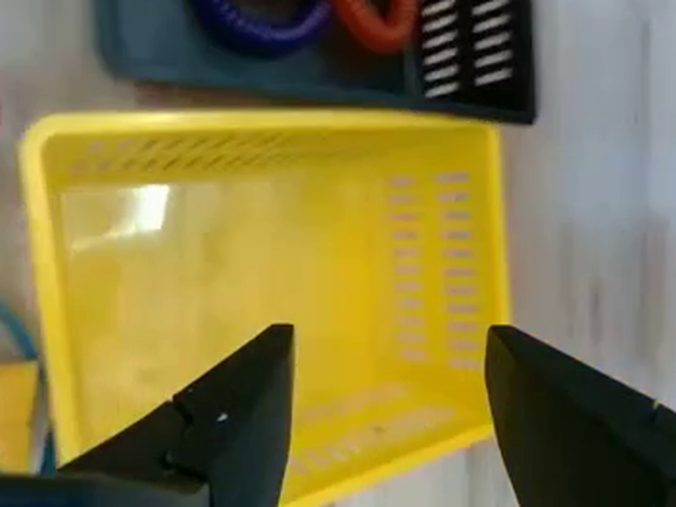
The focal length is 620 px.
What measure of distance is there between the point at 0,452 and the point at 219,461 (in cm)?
13.6

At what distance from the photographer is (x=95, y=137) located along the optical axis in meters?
0.148

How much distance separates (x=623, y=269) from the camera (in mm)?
364

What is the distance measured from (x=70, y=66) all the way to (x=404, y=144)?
0.379ft

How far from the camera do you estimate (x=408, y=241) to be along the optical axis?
248 mm

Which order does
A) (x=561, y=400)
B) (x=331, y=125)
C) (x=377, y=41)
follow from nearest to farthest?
(x=561, y=400), (x=331, y=125), (x=377, y=41)

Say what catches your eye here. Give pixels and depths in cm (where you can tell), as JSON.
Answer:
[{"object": "black mesh tray", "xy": [467, 10]}, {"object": "yellow tray", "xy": [277, 300], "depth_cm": 23.7}]

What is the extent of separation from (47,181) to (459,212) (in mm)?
142

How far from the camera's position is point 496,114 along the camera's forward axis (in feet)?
0.711

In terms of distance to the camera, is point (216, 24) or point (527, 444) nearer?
point (527, 444)

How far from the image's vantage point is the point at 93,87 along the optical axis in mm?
197

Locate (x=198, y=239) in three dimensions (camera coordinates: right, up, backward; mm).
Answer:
(-49, 5, -218)

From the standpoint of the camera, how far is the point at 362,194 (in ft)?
0.839

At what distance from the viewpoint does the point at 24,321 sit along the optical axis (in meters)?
0.188

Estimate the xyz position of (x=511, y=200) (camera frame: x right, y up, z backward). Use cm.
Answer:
(8.6, 2.6, -30.8)

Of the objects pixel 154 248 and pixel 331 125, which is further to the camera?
pixel 154 248

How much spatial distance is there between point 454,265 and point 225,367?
160 mm

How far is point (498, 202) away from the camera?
22.0cm
